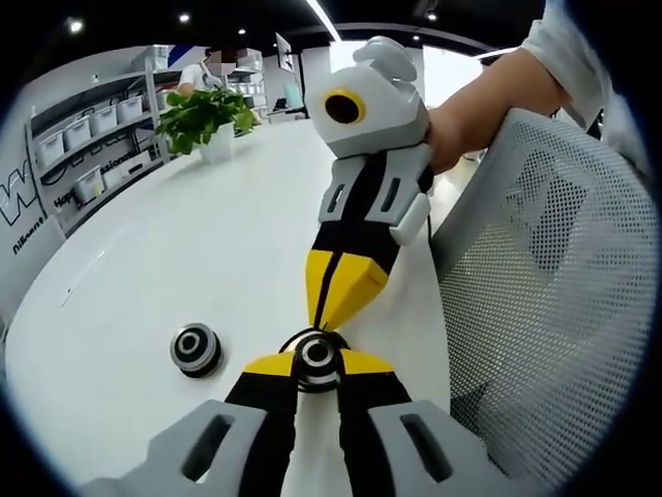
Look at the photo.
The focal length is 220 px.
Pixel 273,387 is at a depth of 2.8 inches.
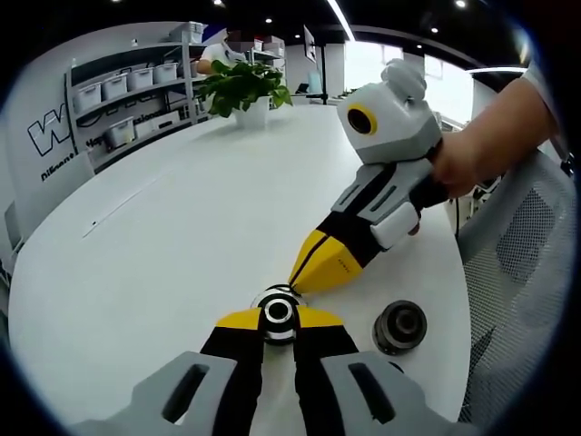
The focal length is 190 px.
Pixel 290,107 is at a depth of 51.7 inches.
